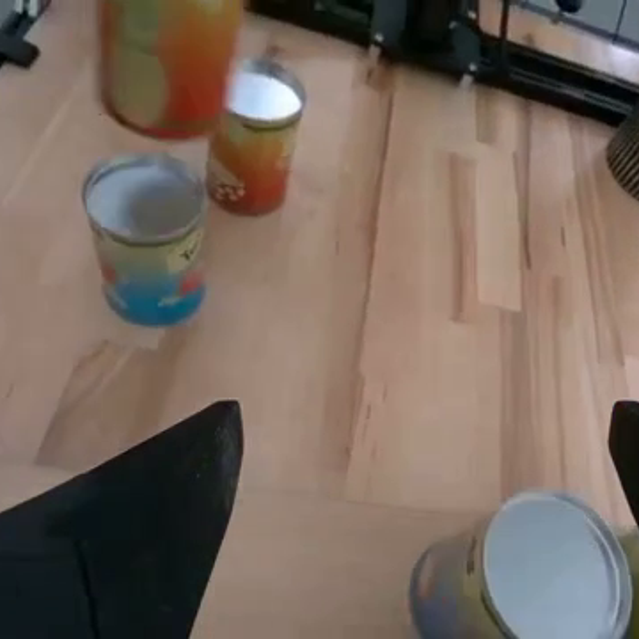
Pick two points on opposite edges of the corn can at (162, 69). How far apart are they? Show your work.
True size ≈ 6.4 cm
Edge pixels: (100, 69), (228, 69)
Size in pixels = 228 − 100 = 128 px
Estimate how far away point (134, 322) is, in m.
0.398
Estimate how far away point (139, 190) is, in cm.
34.2
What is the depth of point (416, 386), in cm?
43.7
